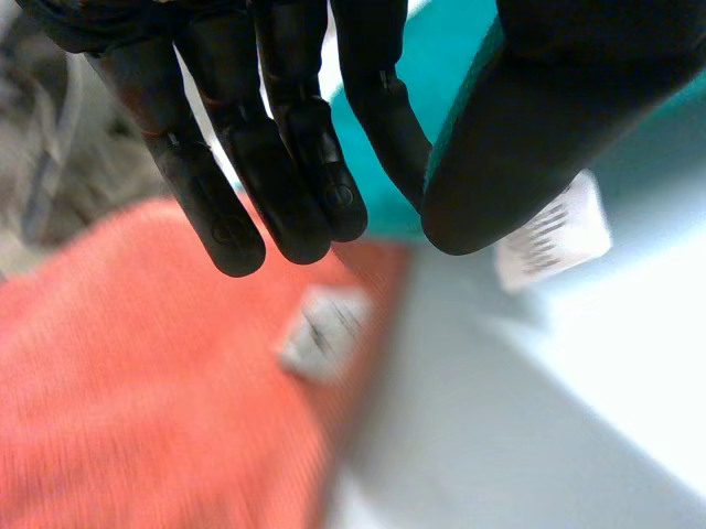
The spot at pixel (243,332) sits 0.230 m from the camera.
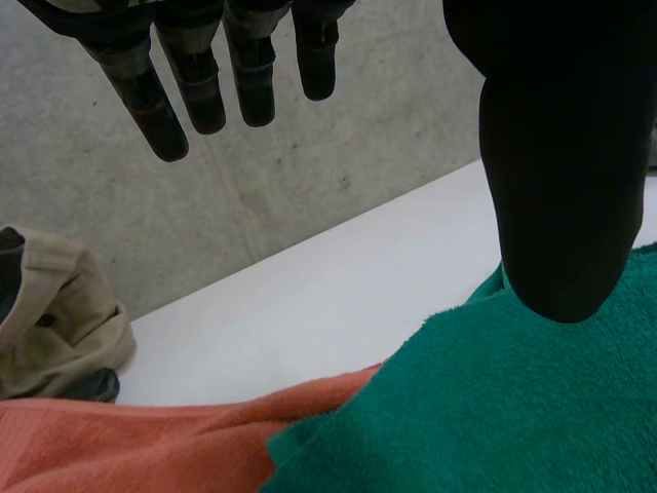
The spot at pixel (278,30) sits 0.663 m from the camera.
